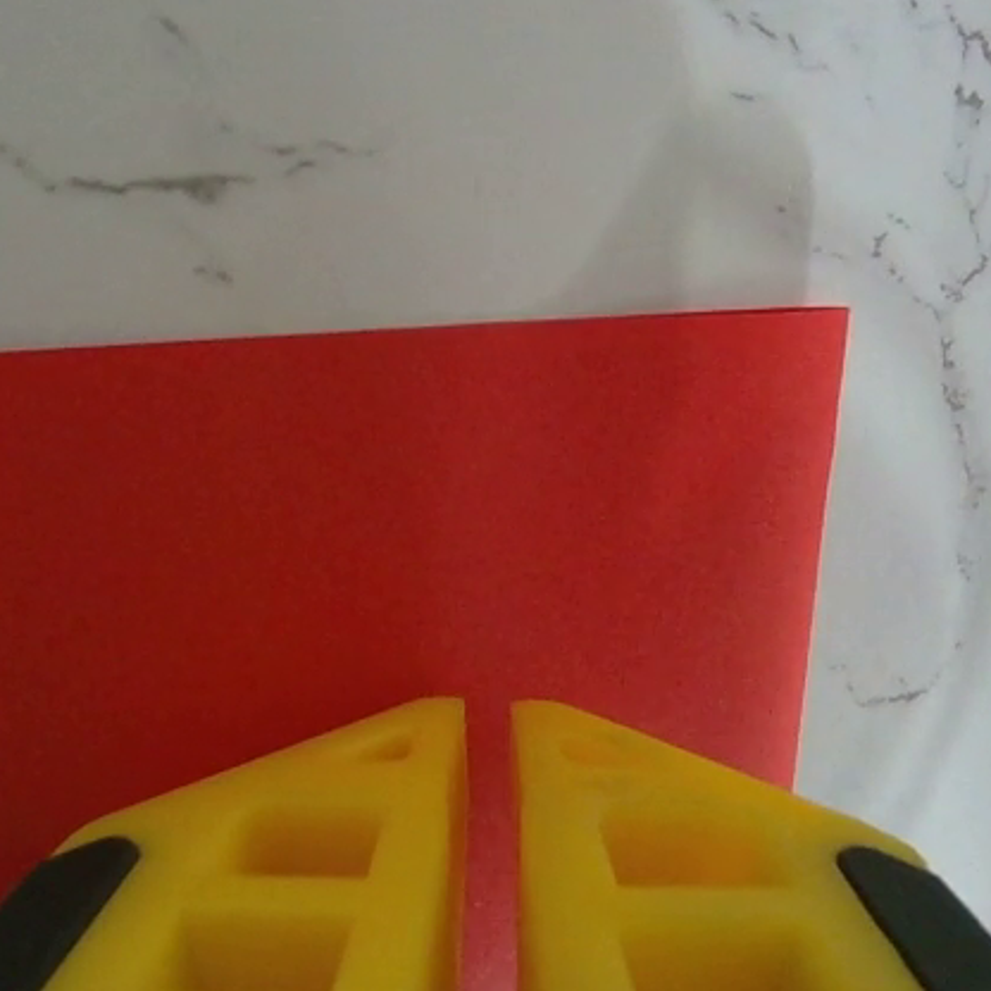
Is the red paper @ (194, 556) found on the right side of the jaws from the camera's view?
No.
